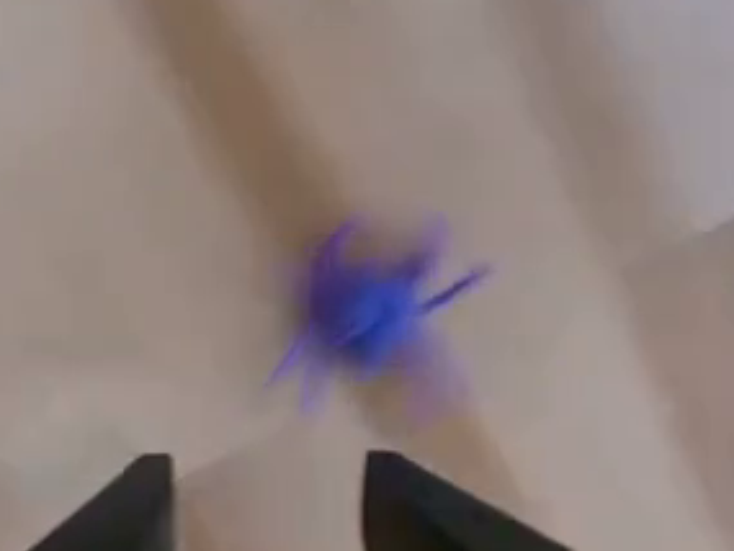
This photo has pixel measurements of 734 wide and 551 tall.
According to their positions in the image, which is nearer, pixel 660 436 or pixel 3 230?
pixel 3 230

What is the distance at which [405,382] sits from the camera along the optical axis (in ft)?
0.45

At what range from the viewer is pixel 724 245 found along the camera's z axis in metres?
0.14

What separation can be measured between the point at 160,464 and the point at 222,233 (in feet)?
0.13

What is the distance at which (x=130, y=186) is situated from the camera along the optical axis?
0.12m

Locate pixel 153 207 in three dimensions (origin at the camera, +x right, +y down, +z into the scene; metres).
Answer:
(-0.031, -0.010, 0.120)

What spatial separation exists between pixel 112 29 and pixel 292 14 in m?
0.02

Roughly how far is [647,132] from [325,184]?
0.154ft

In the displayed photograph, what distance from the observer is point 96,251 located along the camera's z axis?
0.393ft

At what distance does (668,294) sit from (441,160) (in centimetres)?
4.3

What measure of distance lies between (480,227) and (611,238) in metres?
0.02

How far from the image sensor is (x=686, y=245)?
0.459 feet

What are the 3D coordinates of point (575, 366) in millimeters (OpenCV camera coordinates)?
(32, 15, 142)

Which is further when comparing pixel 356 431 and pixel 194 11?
pixel 356 431

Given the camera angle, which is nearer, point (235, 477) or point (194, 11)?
point (194, 11)

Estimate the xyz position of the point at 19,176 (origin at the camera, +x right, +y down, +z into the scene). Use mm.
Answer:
(-49, -14, 114)

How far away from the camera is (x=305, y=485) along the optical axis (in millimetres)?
139

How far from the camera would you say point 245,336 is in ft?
0.42

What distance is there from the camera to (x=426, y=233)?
130mm

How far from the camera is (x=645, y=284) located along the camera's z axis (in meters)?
0.14
